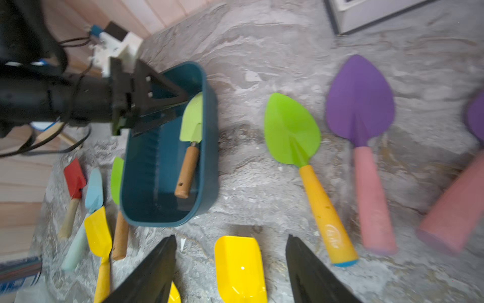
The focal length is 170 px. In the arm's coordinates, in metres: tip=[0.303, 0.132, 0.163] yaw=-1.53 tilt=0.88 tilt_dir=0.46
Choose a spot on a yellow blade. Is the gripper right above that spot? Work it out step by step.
Yellow blade: pixel (239, 268)
Going straight down, the gripper lands at: (283, 224)
Offset right in the image ≈ -0.060 m
Offset up in the image ≈ -0.054 m
Image right, in the arm's axes = (cos(yaw), sin(yaw)) = (cos(-1.53), sin(-1.53)) = (0.041, -0.999)
Image up, in the arm's axes = (-sin(yaw), cos(yaw)) = (0.999, 0.041)
Move = offset right · image right + offset up · image up = -0.060 · (0.041, -0.999) + (-0.054) · (0.999, 0.041) = (-0.056, 0.058) m
New position = tip + move = (0.303, 0.132) + (-0.056, 0.058) = (0.247, 0.190) m
Distance to move = √((-0.056)² + 0.058²) = 0.081 m
Lined up (within 0.02 m)? 0.081 ≥ 0.02, so no
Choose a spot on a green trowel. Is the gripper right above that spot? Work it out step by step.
Green trowel: pixel (300, 157)
Going straight down, the gripper lands at: (283, 224)
Offset right in the image ≈ 0.032 m
Offset up in the image ≈ 0.081 m
Image right, in the arm's axes = (cos(yaw), sin(yaw)) = (cos(-1.53), sin(-1.53)) = (0.041, -0.999)
Image up, in the arm's axes = (-sin(yaw), cos(yaw)) = (0.999, 0.041)
Move = offset right · image right + offset up · image up = 0.032 · (0.041, -0.999) + 0.081 · (0.999, 0.041) = (0.082, -0.029) m
New position = tip + move = (0.303, 0.132) + (0.082, -0.029) = (0.385, 0.103) m
Distance to move = √(0.082² + (-0.029)²) = 0.087 m
Lined up (within 0.02 m)? 0.087 ≥ 0.02, so no
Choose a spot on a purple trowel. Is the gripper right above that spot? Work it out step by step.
Purple trowel: pixel (364, 125)
Going straight down, the gripper lands at: (283, 224)
Offset right in the image ≈ 0.111 m
Offset up in the image ≈ 0.112 m
Image right, in the arm's axes = (cos(yaw), sin(yaw)) = (cos(-1.53), sin(-1.53)) = (0.041, -0.999)
Image up, in the arm's axes = (-sin(yaw), cos(yaw)) = (0.999, 0.041)
Move = offset right · image right + offset up · image up = 0.111 · (0.041, -0.999) + 0.112 · (0.999, 0.041) = (0.116, -0.106) m
New position = tip + move = (0.303, 0.132) + (0.116, -0.106) = (0.419, 0.026) m
Distance to move = √(0.116² + (-0.106)²) = 0.157 m
Lined up (within 0.02 m)? 0.157 ≥ 0.02, so no
